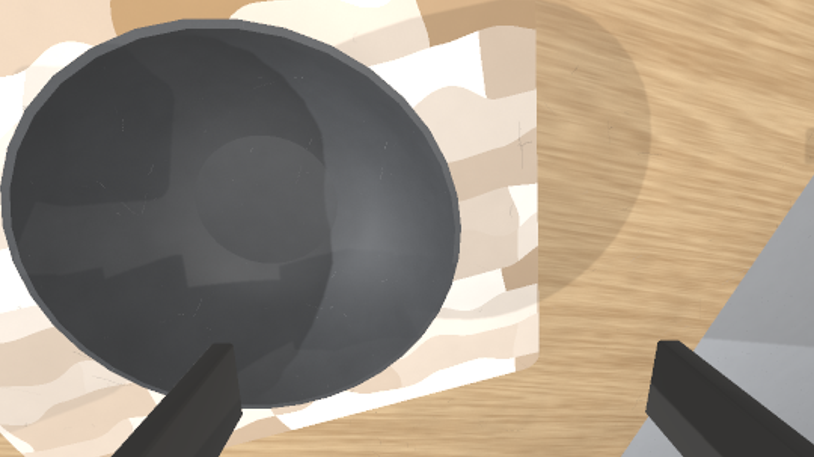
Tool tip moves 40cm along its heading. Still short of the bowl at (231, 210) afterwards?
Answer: nope
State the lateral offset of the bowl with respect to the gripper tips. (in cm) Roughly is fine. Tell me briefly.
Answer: 11cm left, approximately.
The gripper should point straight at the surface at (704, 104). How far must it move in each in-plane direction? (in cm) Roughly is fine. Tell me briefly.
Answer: Go 18cm right and 8cm up.
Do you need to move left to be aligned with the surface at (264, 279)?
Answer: yep
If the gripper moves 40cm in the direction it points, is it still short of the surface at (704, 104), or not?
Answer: nope
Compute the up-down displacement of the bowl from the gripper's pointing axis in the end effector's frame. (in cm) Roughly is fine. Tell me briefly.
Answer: Shift 2cm up to line up.
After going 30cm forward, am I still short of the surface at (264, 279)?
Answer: nope
